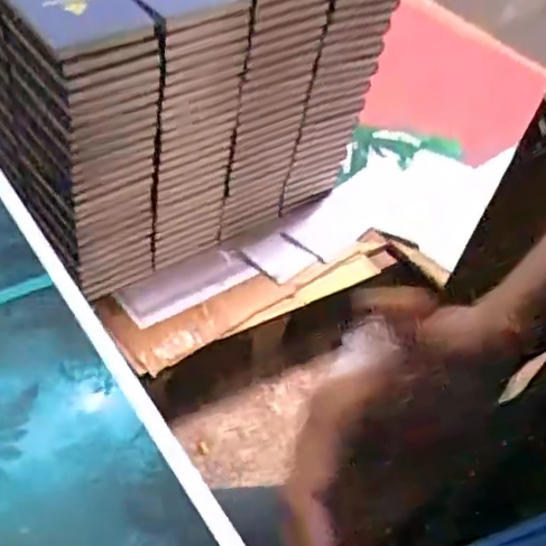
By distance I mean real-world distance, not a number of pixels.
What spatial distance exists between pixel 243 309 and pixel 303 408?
235 millimetres

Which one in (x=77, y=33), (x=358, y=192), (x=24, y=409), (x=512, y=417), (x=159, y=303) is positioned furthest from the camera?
(x=358, y=192)

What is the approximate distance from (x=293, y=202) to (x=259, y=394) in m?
0.407

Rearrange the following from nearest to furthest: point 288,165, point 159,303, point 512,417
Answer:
point 512,417 < point 159,303 < point 288,165

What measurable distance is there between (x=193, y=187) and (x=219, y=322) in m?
0.243

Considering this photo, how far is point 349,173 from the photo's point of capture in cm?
160.4

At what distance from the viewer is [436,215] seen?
5.412ft

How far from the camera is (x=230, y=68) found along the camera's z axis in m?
1.118

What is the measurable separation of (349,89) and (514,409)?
0.754 meters

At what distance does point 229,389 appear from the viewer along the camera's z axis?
49.86 inches

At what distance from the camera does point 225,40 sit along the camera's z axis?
108.0cm

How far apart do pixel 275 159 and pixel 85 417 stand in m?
1.040

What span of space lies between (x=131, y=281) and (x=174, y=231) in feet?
0.409

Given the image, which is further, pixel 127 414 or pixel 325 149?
pixel 325 149

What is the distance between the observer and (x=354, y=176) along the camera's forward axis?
1606 mm

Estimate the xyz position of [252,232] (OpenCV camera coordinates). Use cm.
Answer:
(-4.5, -7.7, 142.9)

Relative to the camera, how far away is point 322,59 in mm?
1254

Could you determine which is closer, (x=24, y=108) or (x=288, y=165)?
(x=24, y=108)

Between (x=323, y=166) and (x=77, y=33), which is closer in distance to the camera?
(x=77, y=33)

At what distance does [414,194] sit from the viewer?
1.663 metres

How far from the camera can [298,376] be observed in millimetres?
1351

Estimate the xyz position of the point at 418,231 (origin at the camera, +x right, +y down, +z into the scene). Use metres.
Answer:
(0.321, -0.084, 1.639)

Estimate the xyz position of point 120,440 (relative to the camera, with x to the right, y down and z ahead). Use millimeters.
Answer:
(-79, 86, 340)
